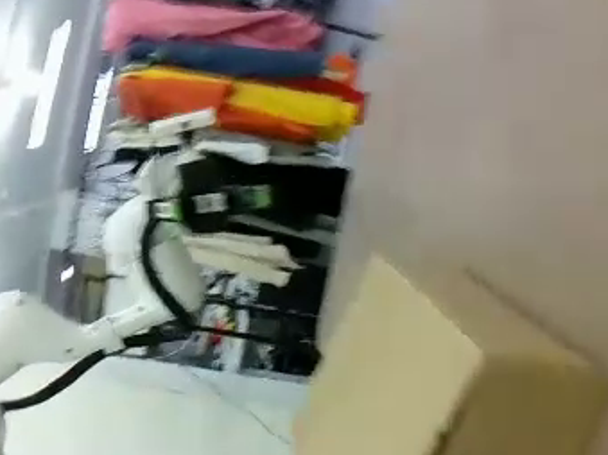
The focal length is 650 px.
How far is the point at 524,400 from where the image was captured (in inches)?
12.85

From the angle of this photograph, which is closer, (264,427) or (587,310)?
(587,310)

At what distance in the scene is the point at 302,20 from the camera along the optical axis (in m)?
2.035

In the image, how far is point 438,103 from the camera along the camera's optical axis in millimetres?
707

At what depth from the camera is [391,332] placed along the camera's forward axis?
1.494ft

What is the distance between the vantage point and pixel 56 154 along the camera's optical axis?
5819 mm

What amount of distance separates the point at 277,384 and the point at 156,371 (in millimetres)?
415

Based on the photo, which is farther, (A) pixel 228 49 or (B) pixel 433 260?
(A) pixel 228 49

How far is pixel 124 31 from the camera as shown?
198.6 cm

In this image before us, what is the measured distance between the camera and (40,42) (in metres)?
4.533

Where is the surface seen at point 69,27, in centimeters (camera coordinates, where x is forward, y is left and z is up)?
(517.1, 198.9, 176.2)

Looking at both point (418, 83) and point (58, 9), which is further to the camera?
point (58, 9)

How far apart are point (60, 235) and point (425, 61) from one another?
6.211m

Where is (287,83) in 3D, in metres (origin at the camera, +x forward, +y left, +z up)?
(1.977, 0.048, 0.448)

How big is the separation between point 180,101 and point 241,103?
0.609 ft

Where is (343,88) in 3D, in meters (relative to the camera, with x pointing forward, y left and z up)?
(1.975, -0.122, 0.431)

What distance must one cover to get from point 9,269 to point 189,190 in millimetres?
4825

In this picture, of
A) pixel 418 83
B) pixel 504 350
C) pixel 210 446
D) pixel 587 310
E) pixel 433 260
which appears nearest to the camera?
pixel 504 350

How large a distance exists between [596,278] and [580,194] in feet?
0.209

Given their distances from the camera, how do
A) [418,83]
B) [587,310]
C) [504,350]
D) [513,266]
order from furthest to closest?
[418,83], [513,266], [587,310], [504,350]

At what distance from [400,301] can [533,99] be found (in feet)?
0.645

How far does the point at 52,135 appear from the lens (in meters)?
5.529

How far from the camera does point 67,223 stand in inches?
248.76
